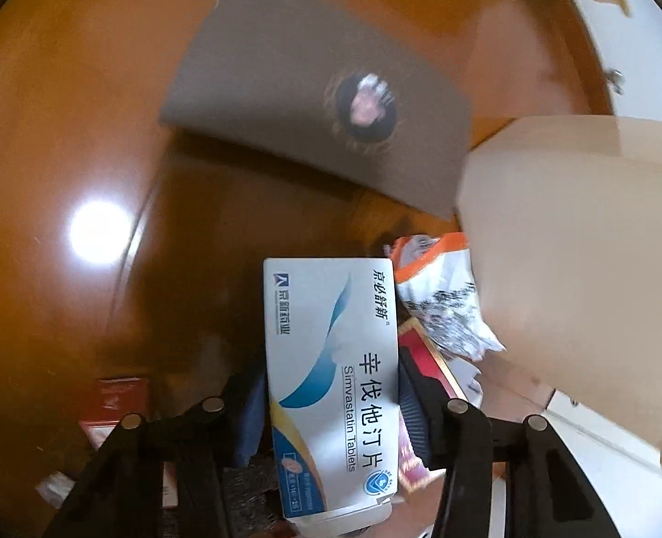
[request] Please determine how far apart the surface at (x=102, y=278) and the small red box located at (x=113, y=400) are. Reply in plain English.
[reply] approx 4.8 centimetres
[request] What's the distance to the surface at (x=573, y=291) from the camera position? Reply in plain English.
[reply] Around 13.4 centimetres.
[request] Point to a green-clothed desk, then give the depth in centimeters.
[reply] I can't see the green-clothed desk here.
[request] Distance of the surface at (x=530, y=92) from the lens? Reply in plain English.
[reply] Its depth is about 18.0 centimetres.
